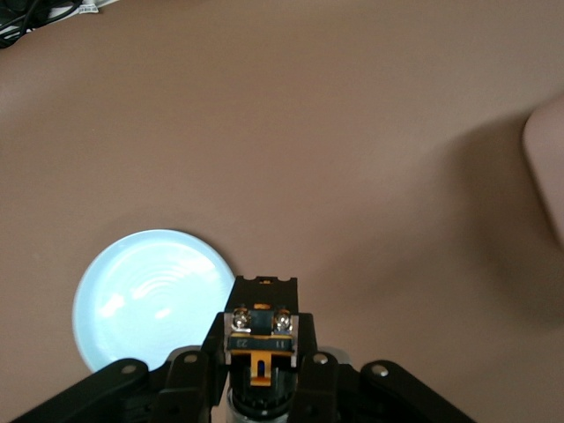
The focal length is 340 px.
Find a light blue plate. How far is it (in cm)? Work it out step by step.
Location: (150, 297)
Opposite edges: (75, 337), (222, 259)
Size in pixels = sqrt((222 - 75)**2 + (337 - 259)**2) = 166 px
True size ~ 17.8 cm
Distance from the camera = focal length * true size / size in pixels = 340 * 17.8 / 166 = 36.5 cm
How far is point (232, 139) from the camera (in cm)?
41.0
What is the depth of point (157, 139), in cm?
40.9
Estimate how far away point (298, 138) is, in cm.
41.1
